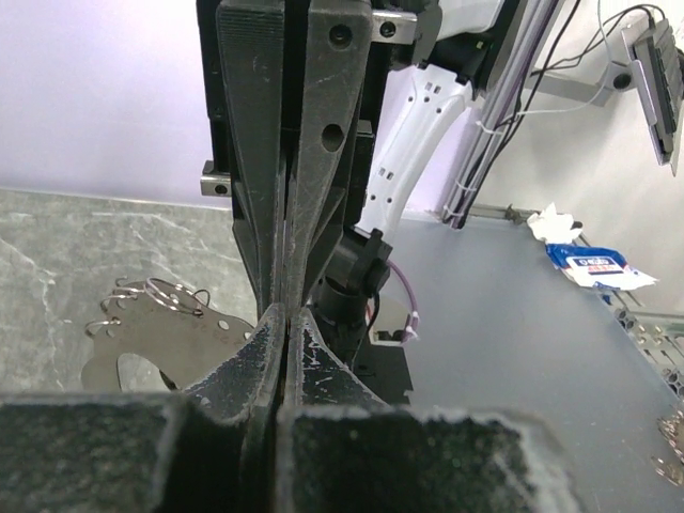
<question>How far back from the lens is the point at <80, 45> in inches?</question>
<answer>24.4 inches</answer>
<question>Tell me whether the point at <158, 369> is closer to the camera than the point at <615, 288>. Return a boolean.</question>
<answer>true</answer>
<question>Can you tell if the point at <295, 348> is more than 2 inches away from the camera? Return a boolean.</question>
<answer>true</answer>
<question>Between the point at <93, 198> and the point at <214, 301>, which is at greater depth?</question>
<answer>the point at <93, 198></answer>
<question>Please verify whether the lens is less than 10 inches from the point at <160, 156>. Return a boolean.</question>
<answer>false</answer>
<question>The point at <80, 45> is how far from the point at <93, 198> in inches?</question>
<answer>8.8 inches</answer>
<question>Now find how far the point at <214, 301> is from the point at <295, 348>. [inches]</question>
<answer>20.4 inches</answer>
